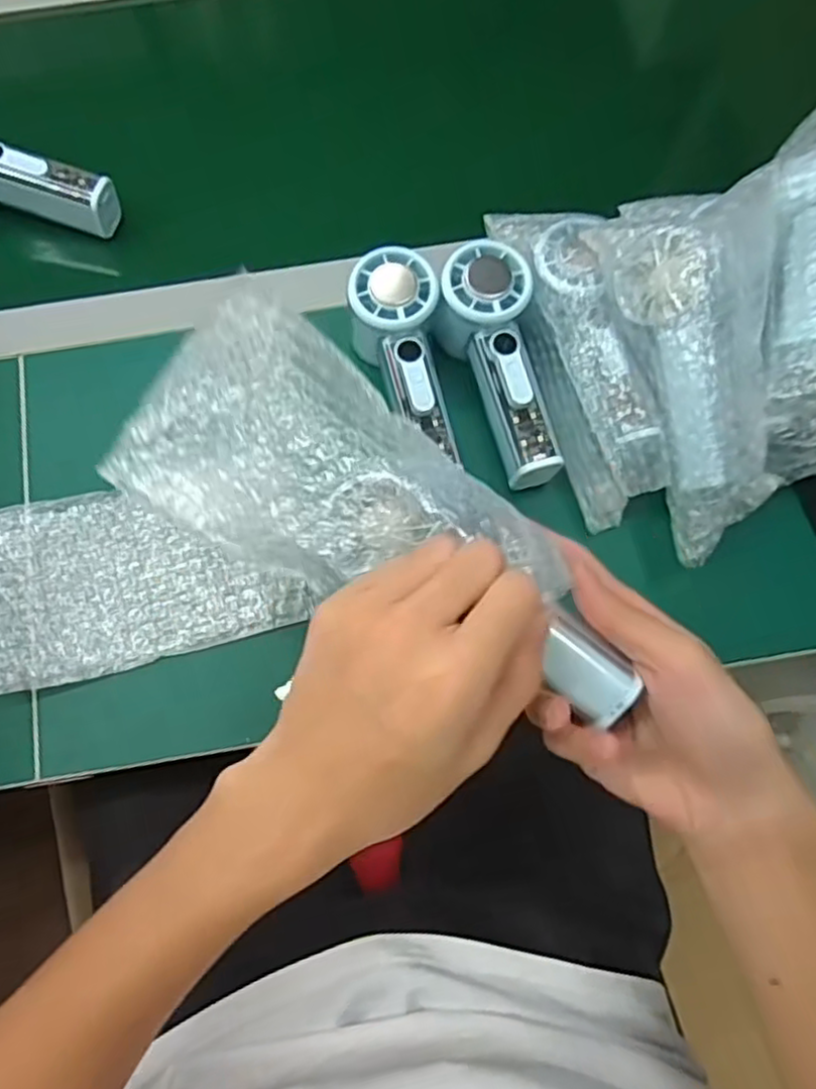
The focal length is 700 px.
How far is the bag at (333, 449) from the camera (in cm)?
31.1
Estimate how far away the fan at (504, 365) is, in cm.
46.2
